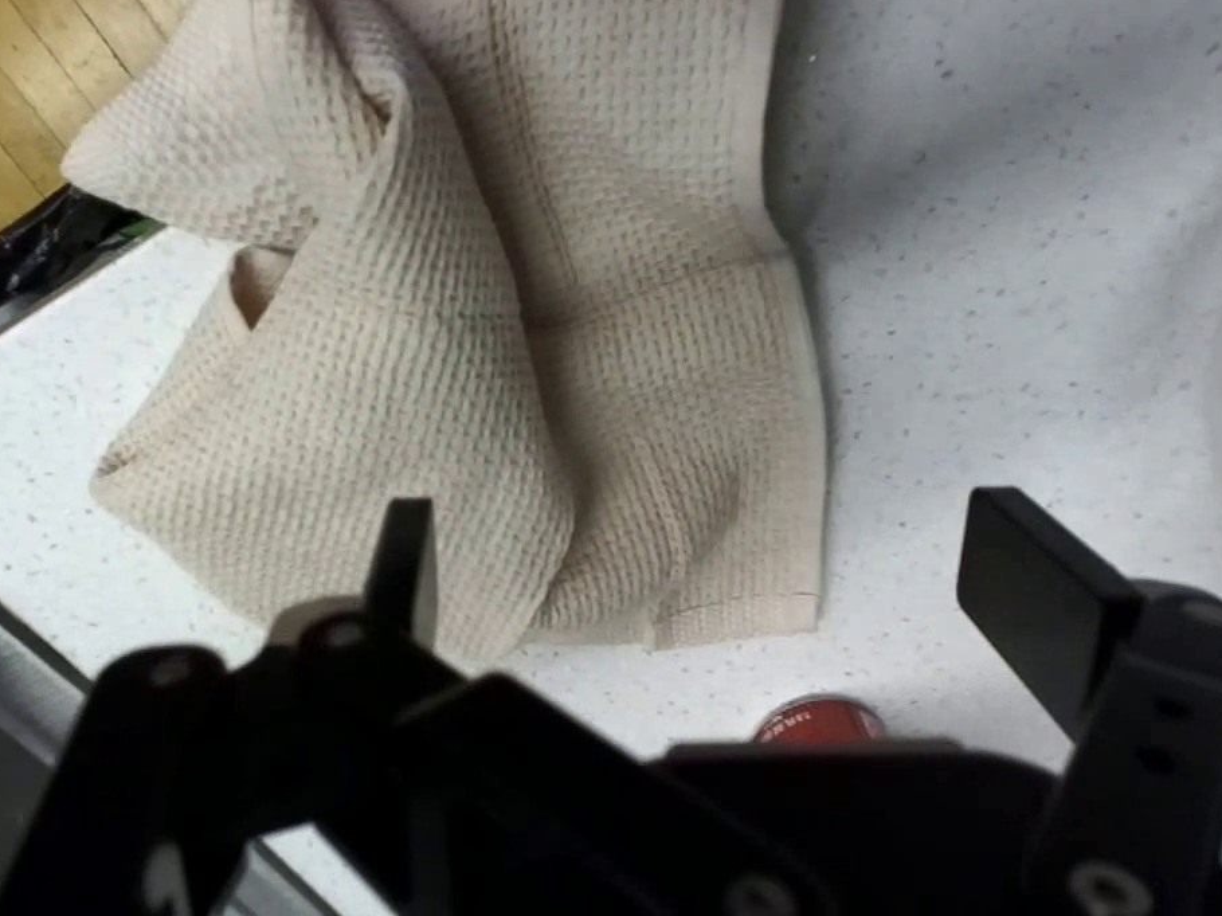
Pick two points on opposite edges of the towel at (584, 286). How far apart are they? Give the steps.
Physical span: about 17.9 cm
Edges: (199, 318), (793, 269)
Span in pixels = sqrt((793 - 199)^2 + (318 - 269)^2) = 596 px
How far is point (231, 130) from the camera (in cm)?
25.6
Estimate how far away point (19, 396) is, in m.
0.32
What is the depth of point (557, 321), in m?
0.30
